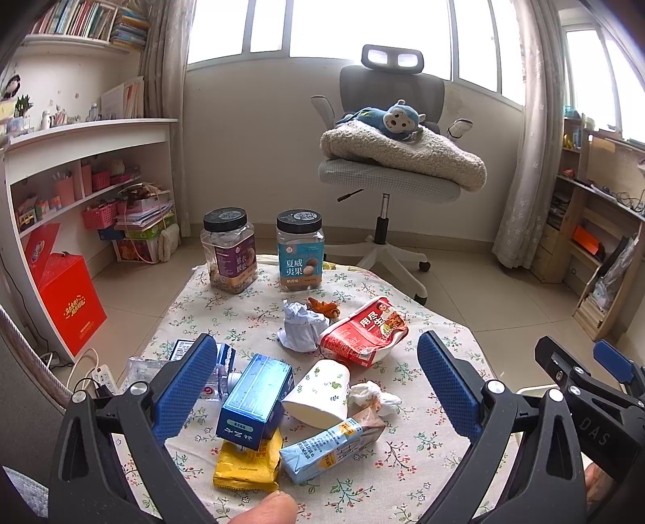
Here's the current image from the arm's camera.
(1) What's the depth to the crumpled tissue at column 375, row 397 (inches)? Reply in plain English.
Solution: The crumpled tissue at column 375, row 397 appears at a camera distance of 11 in.
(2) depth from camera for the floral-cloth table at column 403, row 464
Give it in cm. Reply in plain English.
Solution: Along the camera's viewing axis, the floral-cloth table at column 403, row 464 is 22 cm out.
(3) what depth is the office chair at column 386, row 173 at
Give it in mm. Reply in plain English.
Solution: The office chair at column 386, row 173 lies at roughly 693 mm from the camera.
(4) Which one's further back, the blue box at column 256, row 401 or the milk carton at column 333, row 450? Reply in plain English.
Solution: Between the blue box at column 256, row 401 and the milk carton at column 333, row 450, the one lying at greater depth is the blue box.
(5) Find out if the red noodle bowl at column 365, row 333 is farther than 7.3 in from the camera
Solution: yes
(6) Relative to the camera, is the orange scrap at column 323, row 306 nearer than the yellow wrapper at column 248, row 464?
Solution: no
